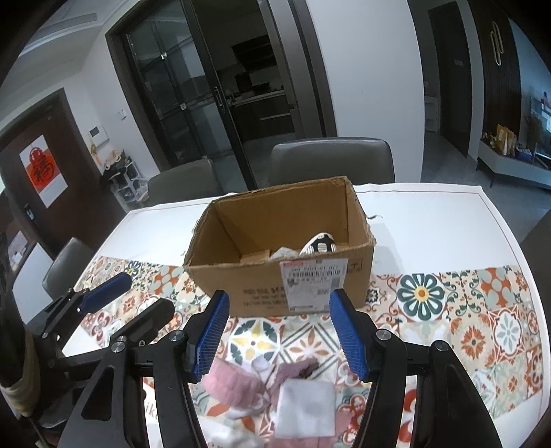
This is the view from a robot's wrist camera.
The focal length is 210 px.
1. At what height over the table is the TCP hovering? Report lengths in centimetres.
I'd estimate 20.2 centimetres.
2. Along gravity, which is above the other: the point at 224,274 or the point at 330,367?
It's the point at 224,274.
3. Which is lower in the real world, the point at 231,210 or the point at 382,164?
The point at 382,164 is lower.
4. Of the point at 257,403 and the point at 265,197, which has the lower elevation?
The point at 257,403 is lower.
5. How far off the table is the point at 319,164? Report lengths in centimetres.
Its height is 4.1 centimetres.
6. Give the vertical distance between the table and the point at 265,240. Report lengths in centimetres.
It's 4.5 centimetres up.
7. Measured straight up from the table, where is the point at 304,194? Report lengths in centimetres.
It's 13.0 centimetres up.
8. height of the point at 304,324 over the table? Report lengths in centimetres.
It's 0.0 centimetres up.
